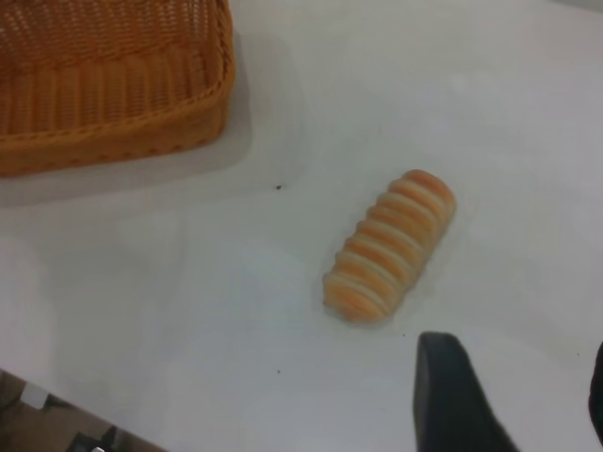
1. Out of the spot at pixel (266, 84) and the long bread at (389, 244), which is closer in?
long bread at (389, 244)
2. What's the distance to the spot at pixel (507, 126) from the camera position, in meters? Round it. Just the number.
0.55
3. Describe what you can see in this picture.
A white tabletop is seen from above, with a brown woven container in the upper left and a ridged, golden-brown item near the middle. Dark gripper fingers reach in from the lower right. A bit of the floor shows in the bottom left corner.
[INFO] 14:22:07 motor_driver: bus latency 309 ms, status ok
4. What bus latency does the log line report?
309 ms
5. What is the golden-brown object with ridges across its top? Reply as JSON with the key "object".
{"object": "bread"}
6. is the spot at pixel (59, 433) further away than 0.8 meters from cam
Yes
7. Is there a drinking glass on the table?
No, there is no drinking glass on the table.
